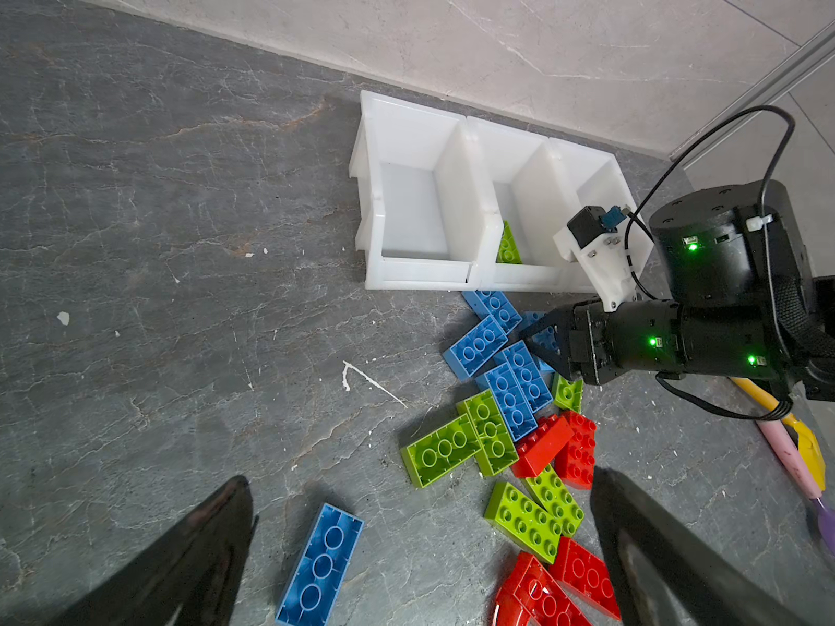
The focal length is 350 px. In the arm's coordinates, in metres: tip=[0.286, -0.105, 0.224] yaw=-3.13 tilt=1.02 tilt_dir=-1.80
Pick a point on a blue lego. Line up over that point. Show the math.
Blue lego: pixel (499, 381)
Going straight down, the gripper lands at: (329, 504)
Offset right in the picture ≈ 0.154 m
Offset up in the picture ≈ 0.099 m
Picture right, in the arm's axes = (cos(yaw), sin(yaw)) = (cos(-3.13), sin(-3.13)) = (-1.000, -0.012)
Picture up, in the arm's axes = (-sin(yaw), cos(yaw)) = (0.012, -1.000)
Move = offset right × picture right + offset up × picture up = 0.154 × (-1.000, -0.012) + 0.099 × (0.012, -1.000) = (-0.153, -0.101) m
Goal = tip + move = (0.286, -0.105) + (-0.153, -0.101) = (0.133, -0.206) m
Distance to move = √((-0.153)² + (-0.101)²) = 0.183 m
Lined up already (within 0.02 m)? 0.183 ≥ 0.02, so no
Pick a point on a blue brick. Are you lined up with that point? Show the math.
Blue brick: pixel (308, 598)
Going straight down, the gripper lands at: (329, 504)
Offset right in the picture ≈ -0.007 m
Offset up in the picture ≈ -0.050 m
Picture right, in the arm's axes = (cos(yaw), sin(yaw)) = (cos(-3.13), sin(-3.13)) = (-1.000, -0.012)
Picture up, in the arm's axes = (-sin(yaw), cos(yaw)) = (0.012, -1.000)
Move = offset right × picture right + offset up × picture up = -0.007 × (-1.000, -0.012) + (-0.050) × (0.012, -1.000) = (0.006, 0.050) m
Goal = tip + move = (0.286, -0.105) + (0.006, 0.050) = (0.292, -0.055) m
Distance to move = √(0.006² + 0.050²) = 0.050 m
Lined up (within 0.02 m)? 0.050 ≥ 0.02, so no
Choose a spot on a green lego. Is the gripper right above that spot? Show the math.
Green lego: pixel (496, 457)
Going straight down, the gripper lands at: (329, 504)
Offset right in the picture ≈ 0.144 m
Offset up in the picture ≈ 0.033 m
Picture right, in the arm's axes = (cos(yaw), sin(yaw)) = (cos(-3.13), sin(-3.13)) = (-1.000, -0.012)
Picture up, in the arm's axes = (-sin(yaw), cos(yaw)) = (0.012, -1.000)
Move = offset right × picture right + offset up × picture up = 0.144 × (-1.000, -0.012) + 0.033 × (0.012, -1.000) = (-0.144, -0.035) m
Goal = tip + move = (0.286, -0.105) + (-0.144, -0.035) = (0.142, -0.140) m
Distance to move = √((-0.144)² + (-0.035)²) = 0.148 m
Lined up (within 0.02 m)? 0.148 ≥ 0.02, so no
